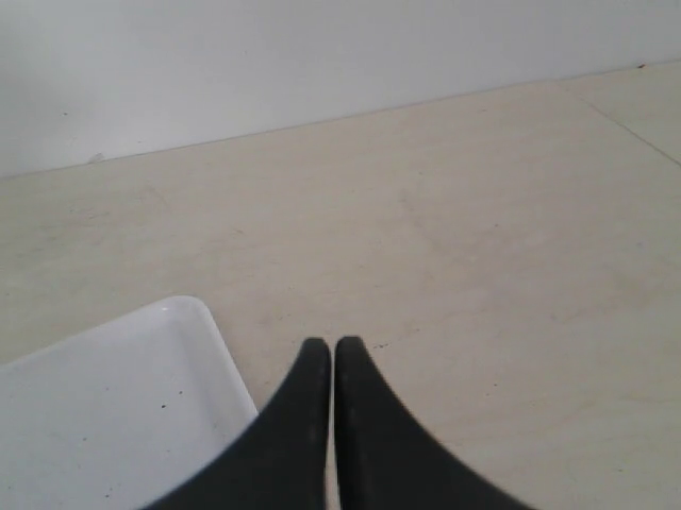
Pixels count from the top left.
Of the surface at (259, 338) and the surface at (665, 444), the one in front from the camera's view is the surface at (665, 444).
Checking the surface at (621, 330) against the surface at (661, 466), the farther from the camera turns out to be the surface at (621, 330).
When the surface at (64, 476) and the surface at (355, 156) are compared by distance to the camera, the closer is the surface at (64, 476).
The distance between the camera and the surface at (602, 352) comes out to three hundred sixteen millimetres.
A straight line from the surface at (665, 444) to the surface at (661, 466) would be fourteen millimetres long.
